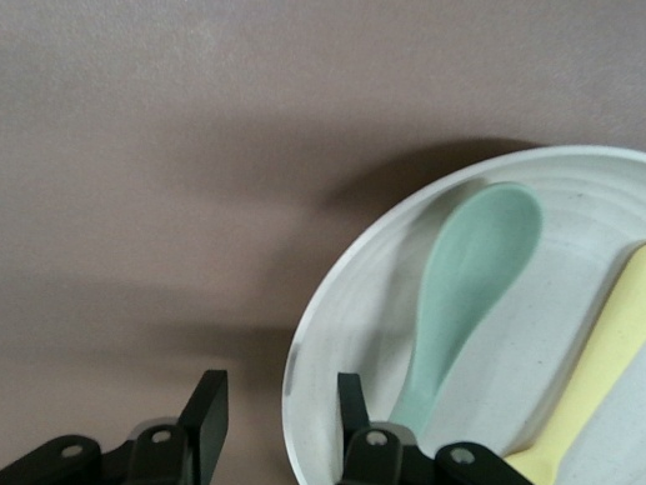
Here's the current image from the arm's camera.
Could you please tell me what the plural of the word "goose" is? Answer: The plural of "goose" is "geese".
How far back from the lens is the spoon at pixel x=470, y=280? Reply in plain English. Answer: The camera is 18 cm from the spoon at pixel x=470, y=280.
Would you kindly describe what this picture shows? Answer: A pale green spoon and a pale yellow utensil lie in a round white dish on a plain brownish surface, with black gripper fingers at the bottom edge.
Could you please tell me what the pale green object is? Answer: A spoon
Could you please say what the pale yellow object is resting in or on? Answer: The pale yellow object is resting in the round white dish.
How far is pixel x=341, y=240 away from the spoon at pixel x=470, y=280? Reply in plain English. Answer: It's about 5 cm.
